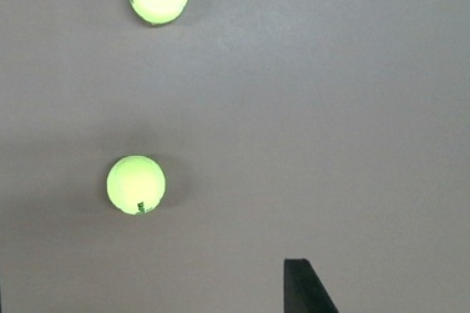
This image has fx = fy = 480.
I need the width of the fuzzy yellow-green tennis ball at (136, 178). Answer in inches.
About 2.6in
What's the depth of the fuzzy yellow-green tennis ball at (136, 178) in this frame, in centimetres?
About 54.5cm
